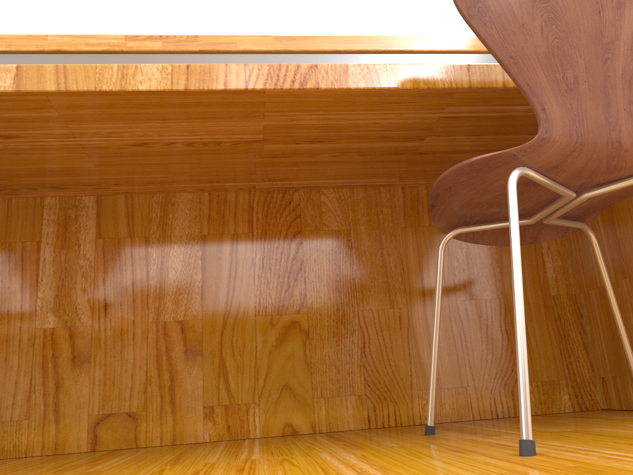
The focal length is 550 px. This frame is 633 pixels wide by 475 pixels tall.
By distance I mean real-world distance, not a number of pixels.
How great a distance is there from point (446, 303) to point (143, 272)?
698 mm

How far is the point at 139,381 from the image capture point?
117 centimetres

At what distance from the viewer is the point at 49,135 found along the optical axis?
979 millimetres

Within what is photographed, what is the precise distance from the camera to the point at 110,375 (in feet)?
3.82

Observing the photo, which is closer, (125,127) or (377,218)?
(125,127)

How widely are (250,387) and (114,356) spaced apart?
0.98 feet

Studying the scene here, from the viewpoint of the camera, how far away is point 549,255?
1.34 m

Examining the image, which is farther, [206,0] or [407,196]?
[206,0]

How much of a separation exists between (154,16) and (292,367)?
14.5 feet

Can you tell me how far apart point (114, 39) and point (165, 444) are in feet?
3.33

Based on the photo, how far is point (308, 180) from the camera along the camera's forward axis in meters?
1.27

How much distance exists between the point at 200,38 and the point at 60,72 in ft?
2.19

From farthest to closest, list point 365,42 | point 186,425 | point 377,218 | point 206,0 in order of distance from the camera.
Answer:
1. point 206,0
2. point 365,42
3. point 377,218
4. point 186,425

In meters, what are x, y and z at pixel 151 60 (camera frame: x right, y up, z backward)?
(-0.43, 0.46, -1.43)

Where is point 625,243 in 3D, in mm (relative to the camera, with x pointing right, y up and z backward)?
(647, -14, -1149)

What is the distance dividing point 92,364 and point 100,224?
0.31 m

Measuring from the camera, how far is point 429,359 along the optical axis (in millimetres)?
1243

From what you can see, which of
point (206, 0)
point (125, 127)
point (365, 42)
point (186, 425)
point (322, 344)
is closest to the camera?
point (125, 127)

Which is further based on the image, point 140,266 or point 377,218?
point 377,218

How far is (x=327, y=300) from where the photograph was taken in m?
1.26

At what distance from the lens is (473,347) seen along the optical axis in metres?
1.26

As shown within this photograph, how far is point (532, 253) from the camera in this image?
52.8 inches

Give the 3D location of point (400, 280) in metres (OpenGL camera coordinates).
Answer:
(0.20, -0.10, -1.29)
